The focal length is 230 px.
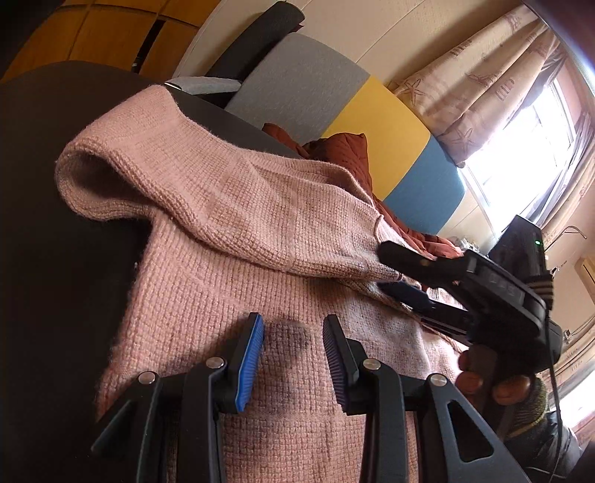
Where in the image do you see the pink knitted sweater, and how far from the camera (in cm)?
[282, 230], 15.4 cm

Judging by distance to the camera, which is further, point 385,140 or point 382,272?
point 385,140

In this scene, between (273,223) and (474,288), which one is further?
(273,223)

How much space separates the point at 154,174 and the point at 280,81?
846mm

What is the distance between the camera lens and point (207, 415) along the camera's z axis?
5.1cm

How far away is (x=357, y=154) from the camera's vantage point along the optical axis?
0.642 meters

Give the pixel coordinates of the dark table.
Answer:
(48, 230)

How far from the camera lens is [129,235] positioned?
10.8cm

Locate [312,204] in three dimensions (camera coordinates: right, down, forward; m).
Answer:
(0.017, -0.045, 0.187)

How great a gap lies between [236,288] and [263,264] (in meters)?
0.024

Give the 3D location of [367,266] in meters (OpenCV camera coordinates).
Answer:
(0.057, 0.006, 0.169)

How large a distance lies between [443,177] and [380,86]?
507 mm

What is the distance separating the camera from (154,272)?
91mm

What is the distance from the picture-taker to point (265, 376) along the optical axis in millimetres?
100

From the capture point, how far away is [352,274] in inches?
6.43

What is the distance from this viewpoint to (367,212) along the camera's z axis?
215mm

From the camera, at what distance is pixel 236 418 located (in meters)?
0.080

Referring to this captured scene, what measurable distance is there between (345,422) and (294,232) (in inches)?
5.02

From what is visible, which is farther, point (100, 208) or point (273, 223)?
point (273, 223)
